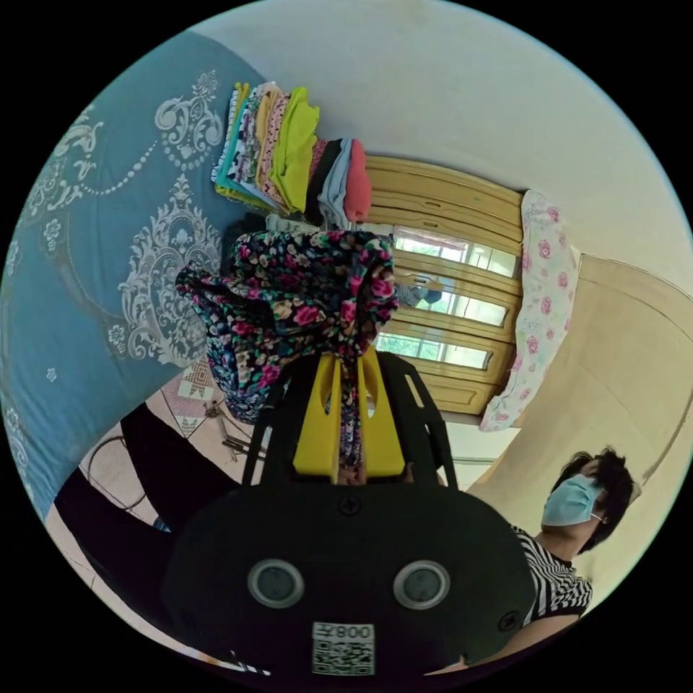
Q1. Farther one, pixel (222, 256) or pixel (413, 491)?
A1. Pixel (222, 256)

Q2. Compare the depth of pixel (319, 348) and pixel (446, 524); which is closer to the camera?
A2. Pixel (446, 524)

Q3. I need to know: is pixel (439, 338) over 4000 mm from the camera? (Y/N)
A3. N

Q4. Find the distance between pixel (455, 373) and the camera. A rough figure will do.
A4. 1833 mm

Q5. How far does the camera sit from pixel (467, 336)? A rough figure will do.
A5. 1658 mm

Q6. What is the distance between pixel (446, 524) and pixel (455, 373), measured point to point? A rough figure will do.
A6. 2064 mm

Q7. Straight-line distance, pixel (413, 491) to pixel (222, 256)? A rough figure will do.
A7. 927 mm

